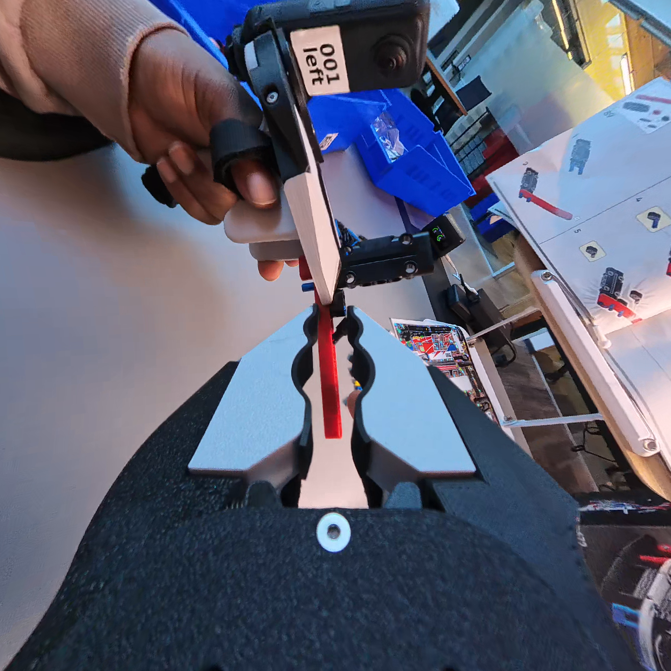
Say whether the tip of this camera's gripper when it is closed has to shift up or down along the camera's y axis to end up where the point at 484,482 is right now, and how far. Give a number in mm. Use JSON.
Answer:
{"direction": "down", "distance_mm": 46}

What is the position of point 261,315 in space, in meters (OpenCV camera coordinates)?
(-0.066, -0.018, 0.251)

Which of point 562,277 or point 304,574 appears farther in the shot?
point 562,277

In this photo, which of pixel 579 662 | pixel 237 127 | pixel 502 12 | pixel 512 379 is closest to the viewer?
pixel 579 662

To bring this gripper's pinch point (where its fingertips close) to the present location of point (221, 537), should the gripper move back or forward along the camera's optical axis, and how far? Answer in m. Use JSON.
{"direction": "back", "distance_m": 0.104}

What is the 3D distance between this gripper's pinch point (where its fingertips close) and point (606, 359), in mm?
321

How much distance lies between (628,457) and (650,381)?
0.274 ft

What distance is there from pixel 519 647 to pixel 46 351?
214mm

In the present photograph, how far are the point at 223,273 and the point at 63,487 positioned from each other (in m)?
0.171

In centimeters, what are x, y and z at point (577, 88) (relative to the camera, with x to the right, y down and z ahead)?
(305.0, -312.1, 355.3)

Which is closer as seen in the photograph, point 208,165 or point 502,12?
point 208,165

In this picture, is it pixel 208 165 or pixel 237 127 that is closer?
pixel 237 127

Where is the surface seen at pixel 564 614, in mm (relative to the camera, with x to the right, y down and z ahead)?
(33, 40, 41)

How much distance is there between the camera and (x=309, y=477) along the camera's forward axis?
8.44 inches

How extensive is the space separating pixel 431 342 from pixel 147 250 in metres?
0.360

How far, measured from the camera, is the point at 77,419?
0.481 feet

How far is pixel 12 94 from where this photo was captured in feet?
0.569

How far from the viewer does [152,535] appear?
0.172 ft

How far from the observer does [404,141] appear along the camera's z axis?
71.5 centimetres

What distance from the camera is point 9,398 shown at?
0.135 meters

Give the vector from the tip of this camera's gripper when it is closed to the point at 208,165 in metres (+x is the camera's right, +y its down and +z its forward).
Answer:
(-0.077, -0.089, 0.018)

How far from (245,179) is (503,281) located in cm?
454.0

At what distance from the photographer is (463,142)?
4.626 metres

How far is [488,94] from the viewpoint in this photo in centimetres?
317.9

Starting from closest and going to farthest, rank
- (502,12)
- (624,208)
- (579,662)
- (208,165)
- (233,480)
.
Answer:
1. (579,662)
2. (233,480)
3. (208,165)
4. (624,208)
5. (502,12)

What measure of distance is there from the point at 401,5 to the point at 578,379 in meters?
1.732

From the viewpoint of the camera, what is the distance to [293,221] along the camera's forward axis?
0.142m
